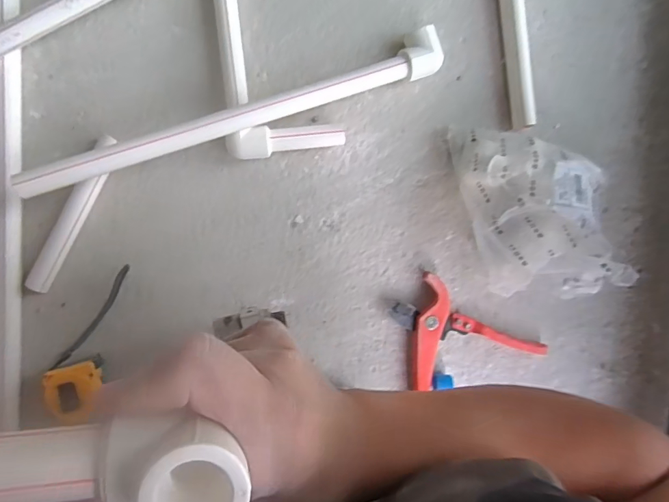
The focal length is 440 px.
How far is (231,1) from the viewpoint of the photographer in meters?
0.50

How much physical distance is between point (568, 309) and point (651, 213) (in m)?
0.17

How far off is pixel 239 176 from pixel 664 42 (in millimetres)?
557

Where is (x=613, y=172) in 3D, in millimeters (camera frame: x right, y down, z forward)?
(352, -98, 581)

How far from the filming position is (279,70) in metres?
0.54

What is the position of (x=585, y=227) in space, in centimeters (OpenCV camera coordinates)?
(25.8, -2.4, 47.1)

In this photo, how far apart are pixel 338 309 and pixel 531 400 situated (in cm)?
29.8

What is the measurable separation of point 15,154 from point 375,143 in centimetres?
42.1

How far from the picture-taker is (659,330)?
22.72 inches

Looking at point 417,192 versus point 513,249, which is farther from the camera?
point 417,192

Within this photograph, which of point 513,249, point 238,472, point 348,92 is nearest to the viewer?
point 238,472

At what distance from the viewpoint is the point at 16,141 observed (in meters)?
0.50

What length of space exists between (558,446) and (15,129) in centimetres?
60.1

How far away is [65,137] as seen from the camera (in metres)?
0.52

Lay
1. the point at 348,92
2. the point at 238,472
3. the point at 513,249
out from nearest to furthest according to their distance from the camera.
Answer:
1. the point at 238,472
2. the point at 513,249
3. the point at 348,92

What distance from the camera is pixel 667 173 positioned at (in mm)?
589

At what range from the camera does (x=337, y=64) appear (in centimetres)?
54.7

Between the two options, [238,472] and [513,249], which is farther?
[513,249]

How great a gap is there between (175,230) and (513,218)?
0.39 meters

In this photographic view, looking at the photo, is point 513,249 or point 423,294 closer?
point 513,249

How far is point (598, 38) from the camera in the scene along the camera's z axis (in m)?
0.58

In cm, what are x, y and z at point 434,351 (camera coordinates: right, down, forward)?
(12.0, 12.3, 54.1)

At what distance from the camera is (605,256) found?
18.61 inches
